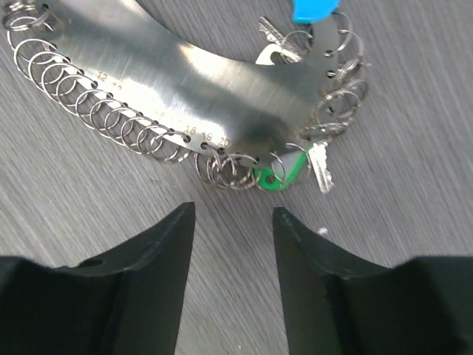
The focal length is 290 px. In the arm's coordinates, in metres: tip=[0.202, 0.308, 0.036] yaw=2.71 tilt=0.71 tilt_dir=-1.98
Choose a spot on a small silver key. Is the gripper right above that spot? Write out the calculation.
Small silver key: at (318, 153)
Going straight down, the gripper lands at: (233, 202)
Offset right in the picture: about 0.047 m
Offset up in the picture: about 0.029 m
Picture right, in the arm's axes = (cos(yaw), sin(yaw)) = (cos(2.71), sin(2.71)) = (-0.908, 0.418)
Picture up, in the arm's axes = (-sin(yaw), cos(yaw)) = (-0.418, -0.908)
Move = offset right * picture right + offset up * picture up = 0.047 * (-0.908, 0.418) + 0.029 * (-0.418, -0.908) = (-0.055, -0.007) m
New position = tip + move = (0.202, 0.308) + (-0.055, -0.007) = (0.147, 0.301) m
Distance to move = sqrt((-0.055)^2 + (-0.007)^2) = 0.055 m
Lined up (within 0.02 m)? 0.055 >= 0.02, so no
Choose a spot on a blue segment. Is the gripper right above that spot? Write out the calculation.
Blue segment: at (309, 11)
Going straight down, the gripper lands at: (233, 202)
Offset right in the picture: about 0.037 m
Offset up in the picture: about 0.099 m
Picture right, in the arm's axes = (cos(yaw), sin(yaw)) = (cos(2.71), sin(2.71)) = (-0.908, 0.418)
Picture up, in the arm's axes = (-sin(yaw), cos(yaw)) = (-0.418, -0.908)
Move = offset right * picture right + offset up * picture up = 0.037 * (-0.908, 0.418) + 0.099 * (-0.418, -0.908) = (-0.075, -0.074) m
New position = tip + move = (0.202, 0.308) + (-0.075, -0.074) = (0.127, 0.234) m
Distance to move = sqrt((-0.075)^2 + (-0.074)^2) = 0.105 m
Lined up (within 0.02 m)? 0.105 >= 0.02, so no
